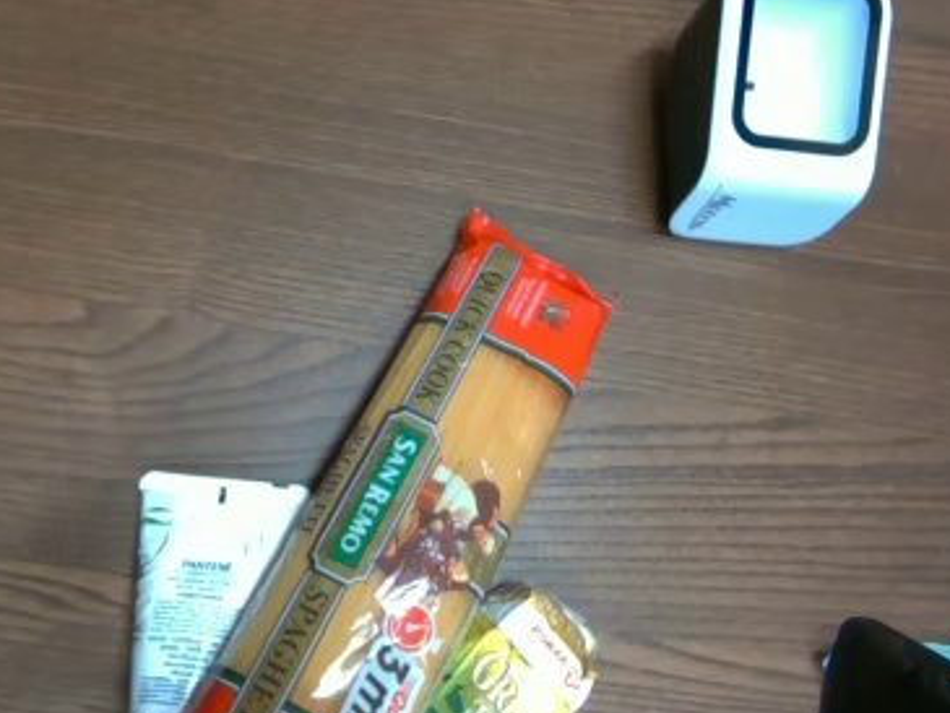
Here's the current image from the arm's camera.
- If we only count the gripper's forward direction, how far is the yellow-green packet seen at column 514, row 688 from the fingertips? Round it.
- 7 in.
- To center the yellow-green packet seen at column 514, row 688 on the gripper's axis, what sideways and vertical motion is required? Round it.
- Right by 2 in; down by 8 in.
